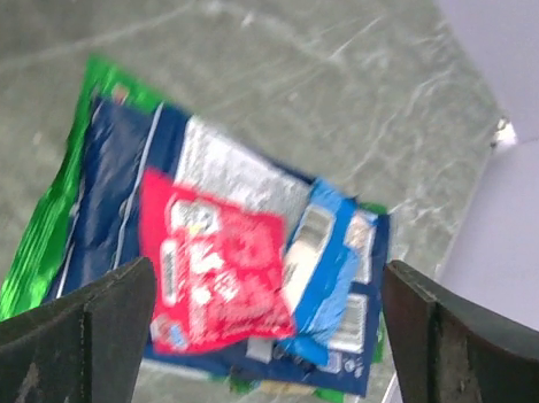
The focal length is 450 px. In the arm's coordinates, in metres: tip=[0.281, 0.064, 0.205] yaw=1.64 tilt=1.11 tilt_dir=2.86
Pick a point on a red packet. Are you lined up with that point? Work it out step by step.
Red packet: pixel (210, 273)
Spot straight below the gripper: (179, 263)
Offset right in the picture ≈ 0.016 m
Offset up in the picture ≈ -0.005 m
Picture right, in the arm's axes = (cos(yaw), sin(yaw)) = (cos(1.64), sin(1.64)) = (-0.069, 0.998)
Picture up, in the arm's axes = (-sin(yaw), cos(yaw)) = (-0.998, -0.069)
Move = offset right * picture right + offset up * picture up = 0.016 * (-0.069, 0.998) + (-0.005) * (-0.998, -0.069) = (0.004, 0.016) m
Target = tip + move = (0.281, 0.064) + (0.004, 0.016) = (0.285, 0.080) m
Length of the move = sqrt(0.004^2 + 0.016^2) = 0.016 m
Lined up (within 0.02 m)? 0.016 < 0.02, so yes
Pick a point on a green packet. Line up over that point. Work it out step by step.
Green packet: pixel (41, 252)
Spot straight below the gripper: (179, 263)
Offset right in the picture ≈ -0.051 m
Offset up in the picture ≈ 0.007 m
Picture right, in the arm's axes = (cos(yaw), sin(yaw)) = (cos(1.64), sin(1.64)) = (-0.069, 0.998)
Picture up, in the arm's axes = (-sin(yaw), cos(yaw)) = (-0.998, -0.069)
Move = offset right * picture right + offset up * picture up = -0.051 * (-0.069, 0.998) + 0.007 * (-0.998, -0.069) = (-0.003, -0.051) m
Target = tip + move = (0.281, 0.064) + (-0.003, -0.051) = (0.278, 0.013) m
Length of the move = sqrt((-0.003)^2 + (-0.051)^2) = 0.051 m
Lined up before the move (within 0.02 m)? 0.051 >= 0.02, so no
